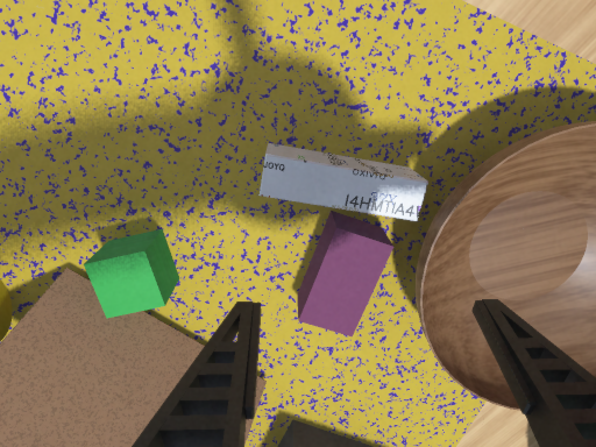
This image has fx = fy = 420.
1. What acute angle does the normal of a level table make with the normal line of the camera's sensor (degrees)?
19°
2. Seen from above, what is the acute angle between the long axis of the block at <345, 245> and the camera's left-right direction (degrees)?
70°
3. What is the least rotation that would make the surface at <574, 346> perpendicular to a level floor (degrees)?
49°
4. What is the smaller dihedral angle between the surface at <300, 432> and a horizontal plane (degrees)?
90°
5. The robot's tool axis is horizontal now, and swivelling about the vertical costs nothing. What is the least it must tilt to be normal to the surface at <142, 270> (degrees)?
90°
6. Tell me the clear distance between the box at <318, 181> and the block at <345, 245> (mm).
12 mm
